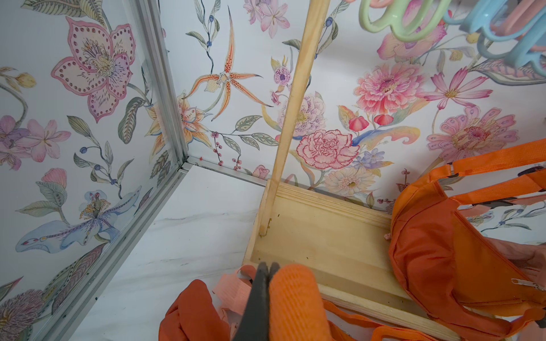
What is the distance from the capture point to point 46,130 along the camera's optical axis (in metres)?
0.294

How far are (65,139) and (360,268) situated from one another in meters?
0.654

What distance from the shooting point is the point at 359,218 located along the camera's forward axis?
558mm

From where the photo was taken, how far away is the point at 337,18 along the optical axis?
33.4 centimetres

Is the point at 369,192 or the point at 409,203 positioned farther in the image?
the point at 369,192

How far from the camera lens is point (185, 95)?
0.507 meters

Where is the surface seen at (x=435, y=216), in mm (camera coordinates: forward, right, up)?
(406, 350, -101)

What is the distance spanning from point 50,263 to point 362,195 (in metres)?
0.738

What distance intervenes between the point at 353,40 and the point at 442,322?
52.2 centimetres

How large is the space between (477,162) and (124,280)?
71.1 cm

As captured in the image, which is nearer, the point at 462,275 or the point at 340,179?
the point at 462,275

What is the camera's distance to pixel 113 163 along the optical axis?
0.424 metres

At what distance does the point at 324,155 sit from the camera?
533 millimetres

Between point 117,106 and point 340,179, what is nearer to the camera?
point 117,106

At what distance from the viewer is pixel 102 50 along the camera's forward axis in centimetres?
33.6

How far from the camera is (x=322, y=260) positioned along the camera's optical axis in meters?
0.473

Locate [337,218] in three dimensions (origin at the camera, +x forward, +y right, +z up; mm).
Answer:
(559, 195, -142)

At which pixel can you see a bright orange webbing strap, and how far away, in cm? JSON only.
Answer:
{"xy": [295, 304], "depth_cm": 6.6}
